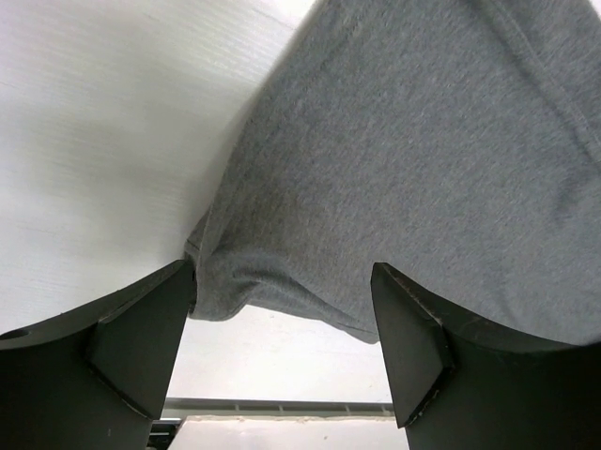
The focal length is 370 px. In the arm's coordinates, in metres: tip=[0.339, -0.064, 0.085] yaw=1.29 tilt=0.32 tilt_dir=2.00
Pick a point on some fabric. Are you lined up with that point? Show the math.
Fabric: pixel (423, 140)
Spot straight below the gripper: (253, 179)
Error right in the image ~ 0.099 m
Error up in the image ~ 0.013 m
Image right, in the arm's axes = (cos(yaw), sin(yaw)) = (cos(1.29), sin(1.29)) = (0.277, 0.961)
Image up, in the arm's axes = (-sin(yaw), cos(yaw)) = (-0.961, 0.277)
Move = error right * image right + error up * image up = 0.099 * (0.277, 0.961) + 0.013 * (-0.961, 0.277) = (0.015, 0.099) m
Goal = tip + move = (0.339, -0.064) + (0.015, 0.099) = (0.354, 0.035) m
Length of the move = sqrt(0.015**2 + 0.099**2) = 0.100 m
Lined up (within 0.02 m)? 0.100 >= 0.02, so no
